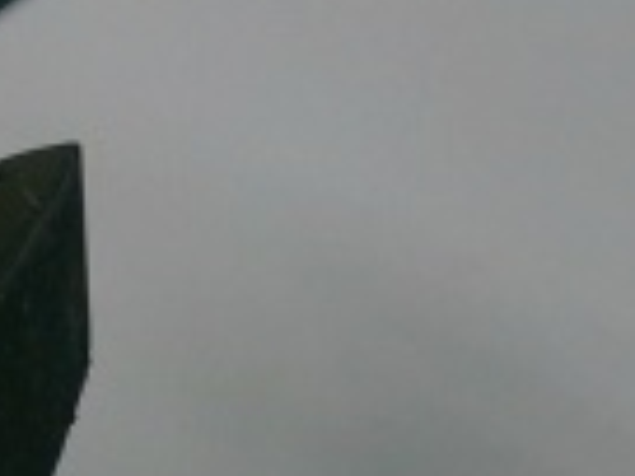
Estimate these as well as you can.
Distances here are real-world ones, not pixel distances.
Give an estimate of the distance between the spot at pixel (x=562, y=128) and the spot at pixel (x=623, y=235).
30 millimetres
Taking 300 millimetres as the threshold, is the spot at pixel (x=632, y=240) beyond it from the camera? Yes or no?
no
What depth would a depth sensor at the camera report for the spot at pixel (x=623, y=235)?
224 millimetres
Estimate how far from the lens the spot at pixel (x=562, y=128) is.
237 millimetres
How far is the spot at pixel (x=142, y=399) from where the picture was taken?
203 millimetres
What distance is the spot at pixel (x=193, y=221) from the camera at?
223 millimetres
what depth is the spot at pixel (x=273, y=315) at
213 millimetres
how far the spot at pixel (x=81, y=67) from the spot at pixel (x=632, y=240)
134 millimetres
